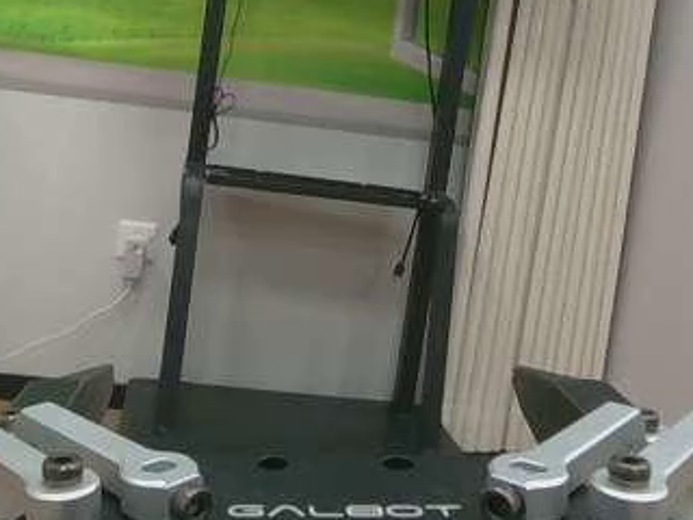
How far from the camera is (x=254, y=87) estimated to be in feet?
6.056

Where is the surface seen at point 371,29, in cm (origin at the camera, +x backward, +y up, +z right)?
(-187.4, 51.8, 5.4)

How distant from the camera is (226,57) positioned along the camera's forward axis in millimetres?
1818

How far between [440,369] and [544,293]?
352 millimetres

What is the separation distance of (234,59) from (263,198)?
0.315 m

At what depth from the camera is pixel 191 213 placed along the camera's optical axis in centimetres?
163.2

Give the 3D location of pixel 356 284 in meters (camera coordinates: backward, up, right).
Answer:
(-1.997, -0.056, 0.018)

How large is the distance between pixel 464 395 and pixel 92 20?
116.0cm

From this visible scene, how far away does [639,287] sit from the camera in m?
1.933

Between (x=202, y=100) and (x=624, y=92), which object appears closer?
(x=202, y=100)

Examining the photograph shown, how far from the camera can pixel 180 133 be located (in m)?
1.829

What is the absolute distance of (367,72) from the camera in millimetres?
1893

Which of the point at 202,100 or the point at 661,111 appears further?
the point at 661,111

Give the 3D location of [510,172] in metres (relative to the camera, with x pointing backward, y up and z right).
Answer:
(-1.867, 0.193, 0.351)

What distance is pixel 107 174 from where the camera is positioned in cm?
181.3

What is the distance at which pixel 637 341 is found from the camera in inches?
76.17

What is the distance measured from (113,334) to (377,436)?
2.053 feet

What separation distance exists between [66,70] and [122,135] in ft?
0.601

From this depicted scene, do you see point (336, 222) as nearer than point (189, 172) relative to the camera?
No

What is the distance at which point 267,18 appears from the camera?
5.967 feet

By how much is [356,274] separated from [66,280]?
0.659 m
